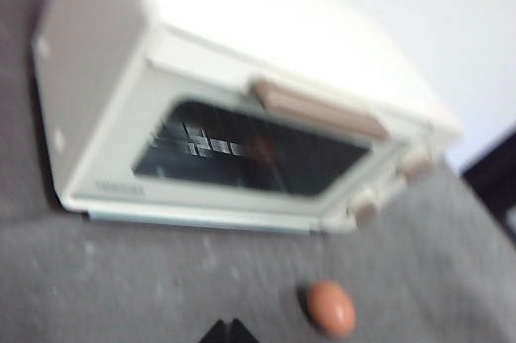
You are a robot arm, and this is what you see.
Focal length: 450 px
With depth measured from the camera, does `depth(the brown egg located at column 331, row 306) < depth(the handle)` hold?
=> No
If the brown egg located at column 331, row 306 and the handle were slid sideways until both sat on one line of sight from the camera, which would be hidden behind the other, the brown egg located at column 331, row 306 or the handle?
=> The brown egg
